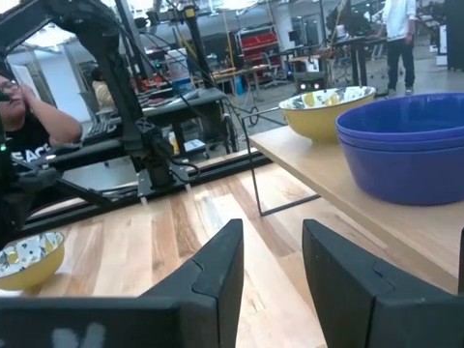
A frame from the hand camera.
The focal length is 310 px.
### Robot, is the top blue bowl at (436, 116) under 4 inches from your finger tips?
nope

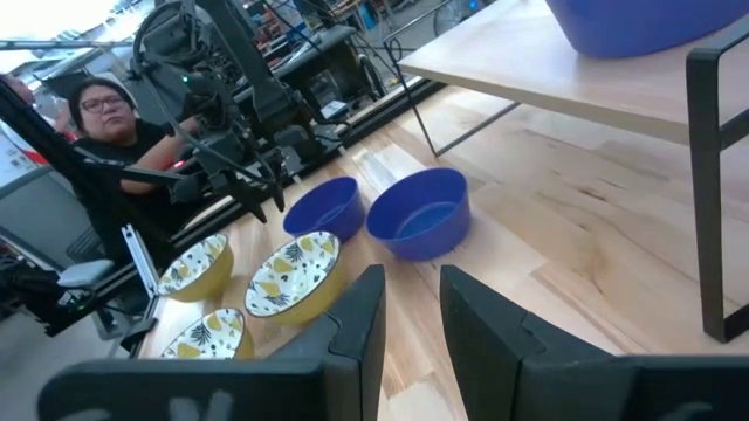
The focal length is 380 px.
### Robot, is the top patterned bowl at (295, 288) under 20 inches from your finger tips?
yep

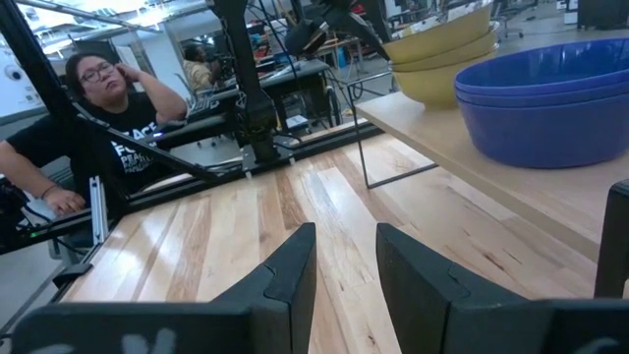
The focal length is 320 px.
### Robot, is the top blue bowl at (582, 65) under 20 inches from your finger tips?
yep

